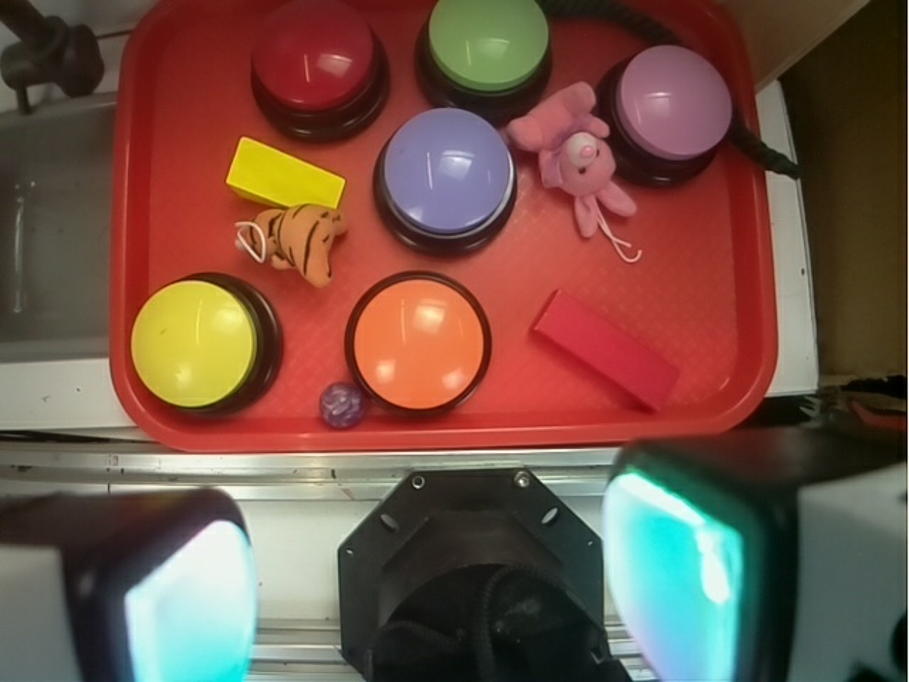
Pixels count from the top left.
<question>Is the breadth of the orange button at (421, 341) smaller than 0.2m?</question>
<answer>Yep.</answer>
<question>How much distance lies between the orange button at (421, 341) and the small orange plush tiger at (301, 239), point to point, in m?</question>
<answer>About 0.084m.</answer>
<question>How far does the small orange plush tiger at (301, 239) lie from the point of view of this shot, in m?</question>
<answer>About 0.247m.</answer>
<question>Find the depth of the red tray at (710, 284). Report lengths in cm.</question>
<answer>About 29.6cm.</answer>
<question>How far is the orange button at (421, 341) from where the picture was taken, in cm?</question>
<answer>About 25.6cm.</answer>
